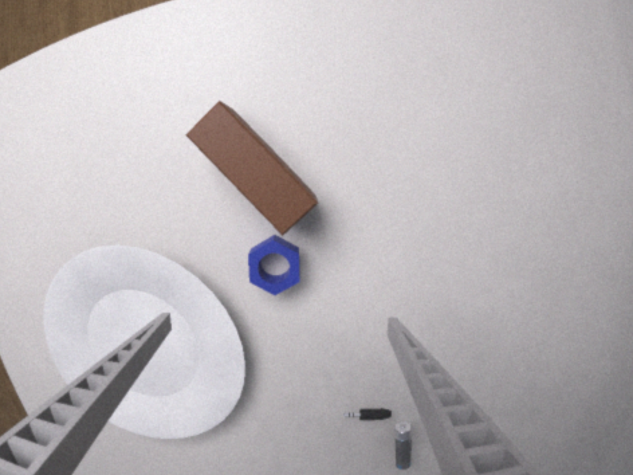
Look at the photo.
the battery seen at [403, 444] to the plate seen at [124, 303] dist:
25.2cm
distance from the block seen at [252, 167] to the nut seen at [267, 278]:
8.0cm
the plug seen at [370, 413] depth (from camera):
27.0cm
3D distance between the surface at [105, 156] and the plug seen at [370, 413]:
27.9cm
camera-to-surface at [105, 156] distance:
22.6cm
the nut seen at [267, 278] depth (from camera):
23.9cm
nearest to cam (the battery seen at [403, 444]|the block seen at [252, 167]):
the block
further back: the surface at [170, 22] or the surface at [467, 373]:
the surface at [467, 373]
